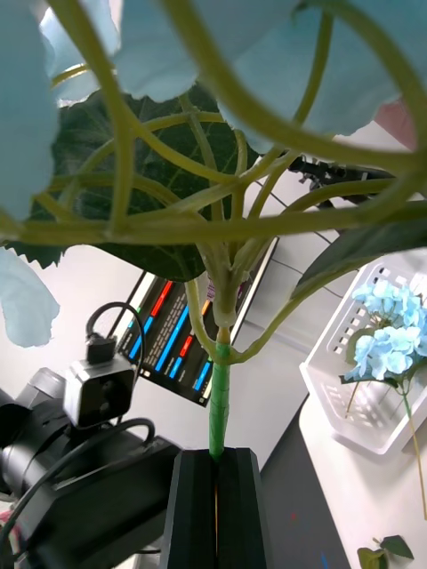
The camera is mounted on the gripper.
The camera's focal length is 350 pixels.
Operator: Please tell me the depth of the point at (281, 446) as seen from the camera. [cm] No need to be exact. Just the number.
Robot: 260
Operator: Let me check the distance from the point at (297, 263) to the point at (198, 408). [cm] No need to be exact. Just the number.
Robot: 123
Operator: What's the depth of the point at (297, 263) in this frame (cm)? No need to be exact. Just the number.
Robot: 221
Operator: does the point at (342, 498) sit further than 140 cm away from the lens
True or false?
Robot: False
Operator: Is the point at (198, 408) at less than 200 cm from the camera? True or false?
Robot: False
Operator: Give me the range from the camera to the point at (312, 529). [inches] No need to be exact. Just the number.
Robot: 74
